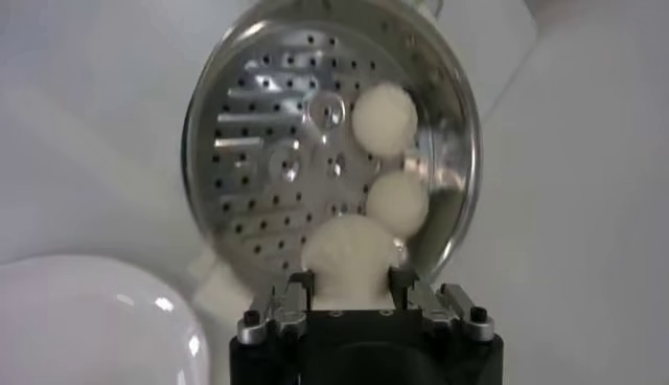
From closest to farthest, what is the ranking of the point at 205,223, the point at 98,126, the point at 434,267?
the point at 205,223 → the point at 434,267 → the point at 98,126

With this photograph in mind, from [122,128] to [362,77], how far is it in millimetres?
293

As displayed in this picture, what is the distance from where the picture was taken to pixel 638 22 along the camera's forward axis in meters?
0.559

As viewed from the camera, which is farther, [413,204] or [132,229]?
[132,229]

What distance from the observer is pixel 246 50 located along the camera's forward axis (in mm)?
324

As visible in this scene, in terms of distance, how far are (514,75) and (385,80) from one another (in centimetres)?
44.1

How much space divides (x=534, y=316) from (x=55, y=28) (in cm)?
63.0

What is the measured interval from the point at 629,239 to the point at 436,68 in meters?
0.277

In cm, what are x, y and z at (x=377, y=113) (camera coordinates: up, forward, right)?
(8.8, 35.4, 4.2)

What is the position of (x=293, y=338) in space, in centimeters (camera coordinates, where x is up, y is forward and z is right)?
(-5.8, 14.4, -1.8)

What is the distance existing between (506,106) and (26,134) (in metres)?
0.737

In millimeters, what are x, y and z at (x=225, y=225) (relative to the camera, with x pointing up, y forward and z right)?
(-25, 330, -107)

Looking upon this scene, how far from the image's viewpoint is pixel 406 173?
15.27 inches

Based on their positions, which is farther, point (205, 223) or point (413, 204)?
point (413, 204)

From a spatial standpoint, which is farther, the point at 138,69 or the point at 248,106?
the point at 138,69

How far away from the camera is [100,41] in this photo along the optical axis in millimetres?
399

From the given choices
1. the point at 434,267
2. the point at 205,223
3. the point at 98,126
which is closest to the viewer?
the point at 205,223

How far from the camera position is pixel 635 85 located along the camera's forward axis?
1.583 feet

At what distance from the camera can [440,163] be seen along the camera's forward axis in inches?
16.07

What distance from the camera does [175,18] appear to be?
433 mm

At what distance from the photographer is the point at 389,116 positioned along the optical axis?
0.352 m

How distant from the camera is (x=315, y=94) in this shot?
0.364m

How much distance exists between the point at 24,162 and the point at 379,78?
406 mm
